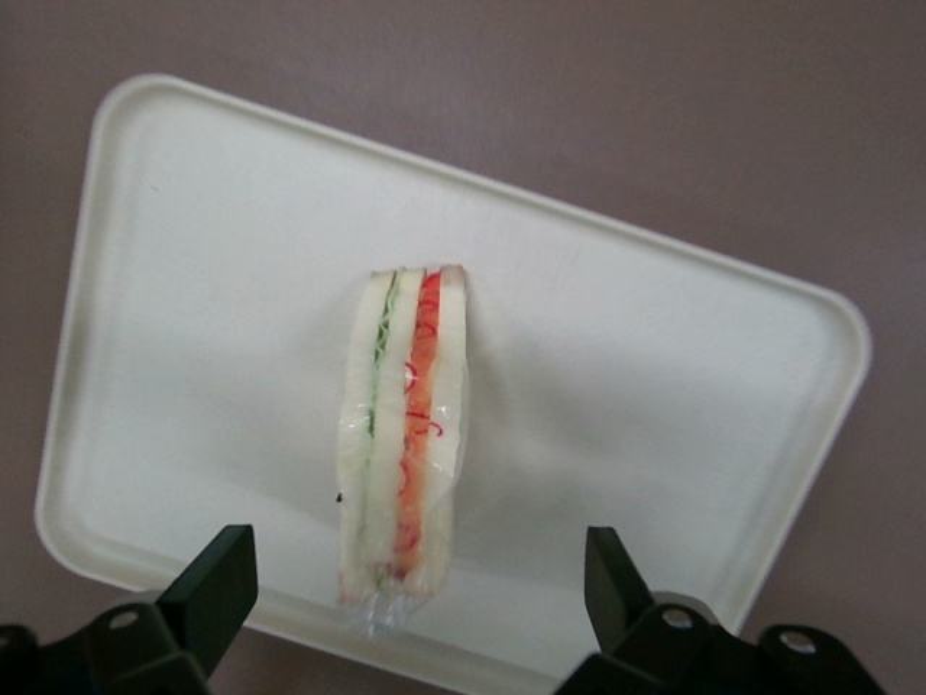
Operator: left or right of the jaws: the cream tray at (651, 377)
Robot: right
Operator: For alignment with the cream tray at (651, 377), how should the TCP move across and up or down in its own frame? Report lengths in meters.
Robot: 0.105 to the right, then 0.022 up
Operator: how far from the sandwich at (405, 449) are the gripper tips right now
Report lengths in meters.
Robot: 0.055
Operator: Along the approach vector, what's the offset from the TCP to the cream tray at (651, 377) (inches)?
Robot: 4.8
